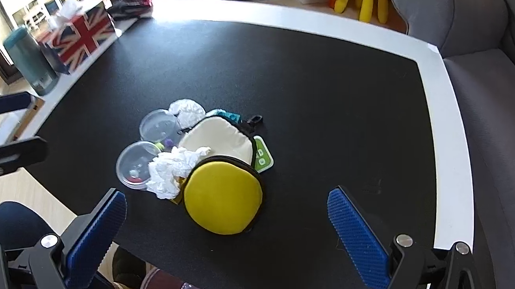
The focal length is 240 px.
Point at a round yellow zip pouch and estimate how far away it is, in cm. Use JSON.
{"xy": [222, 189], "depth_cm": 21.1}
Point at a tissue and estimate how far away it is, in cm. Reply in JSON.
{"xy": [189, 113], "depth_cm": 29.7}
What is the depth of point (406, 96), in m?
0.305
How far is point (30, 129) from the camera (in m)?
0.365
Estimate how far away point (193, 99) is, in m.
0.350
